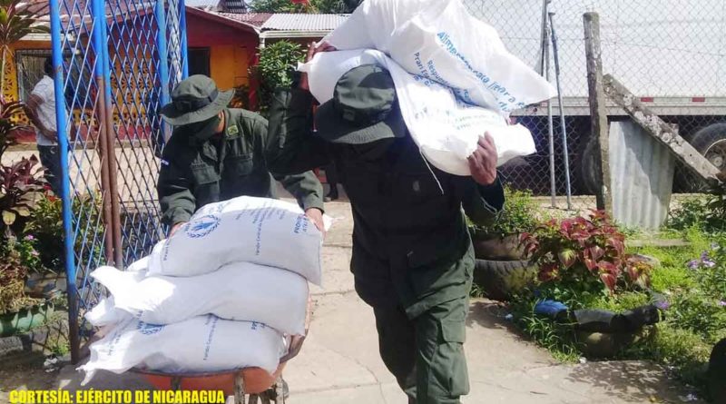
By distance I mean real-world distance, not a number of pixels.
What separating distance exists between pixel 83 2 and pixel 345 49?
6.57ft

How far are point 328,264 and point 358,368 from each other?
2.02 meters

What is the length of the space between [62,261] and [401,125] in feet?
11.9

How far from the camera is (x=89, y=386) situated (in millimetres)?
3457

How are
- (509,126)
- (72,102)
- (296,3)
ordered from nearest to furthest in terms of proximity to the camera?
(509,126), (72,102), (296,3)

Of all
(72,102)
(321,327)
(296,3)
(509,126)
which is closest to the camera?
(509,126)

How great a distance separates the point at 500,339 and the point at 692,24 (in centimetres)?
595

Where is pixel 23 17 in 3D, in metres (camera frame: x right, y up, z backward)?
(-3.08, 1.67, -5.80)

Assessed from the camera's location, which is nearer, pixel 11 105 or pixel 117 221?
pixel 117 221

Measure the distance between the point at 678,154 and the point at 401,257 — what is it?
398 centimetres

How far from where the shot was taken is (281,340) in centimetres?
222

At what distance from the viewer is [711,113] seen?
8344 mm

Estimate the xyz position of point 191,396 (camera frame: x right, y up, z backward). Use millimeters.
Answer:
(-533, -605, -1997)

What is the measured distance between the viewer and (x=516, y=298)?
14.4 feet

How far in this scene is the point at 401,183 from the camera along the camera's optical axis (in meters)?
2.31

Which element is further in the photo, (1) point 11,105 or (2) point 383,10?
(1) point 11,105

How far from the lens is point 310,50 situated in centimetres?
253

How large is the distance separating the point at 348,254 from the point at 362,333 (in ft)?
5.79

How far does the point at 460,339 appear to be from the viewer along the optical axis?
7.60ft

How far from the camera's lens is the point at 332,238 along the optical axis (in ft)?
21.6

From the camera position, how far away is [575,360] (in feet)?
12.3

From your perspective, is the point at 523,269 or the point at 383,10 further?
the point at 523,269

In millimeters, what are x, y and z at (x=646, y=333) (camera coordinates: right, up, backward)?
(1686, -782, -3811)
